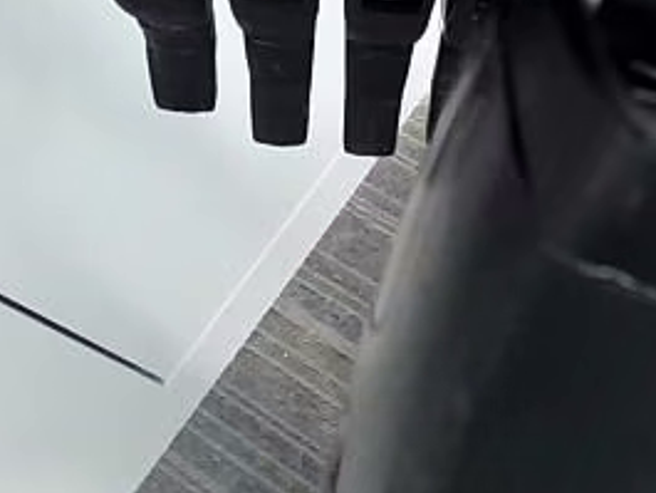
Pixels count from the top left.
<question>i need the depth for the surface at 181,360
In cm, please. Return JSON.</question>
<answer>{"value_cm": 63.5}</answer>
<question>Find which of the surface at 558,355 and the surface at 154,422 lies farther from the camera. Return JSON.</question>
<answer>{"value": "surface at 154,422"}</answer>
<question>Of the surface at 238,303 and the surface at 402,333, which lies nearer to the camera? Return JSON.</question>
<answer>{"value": "surface at 402,333"}</answer>
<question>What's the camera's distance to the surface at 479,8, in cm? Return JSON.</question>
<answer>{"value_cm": 7.2}</answer>
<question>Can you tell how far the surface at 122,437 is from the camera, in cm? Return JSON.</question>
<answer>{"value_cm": 62.7}</answer>
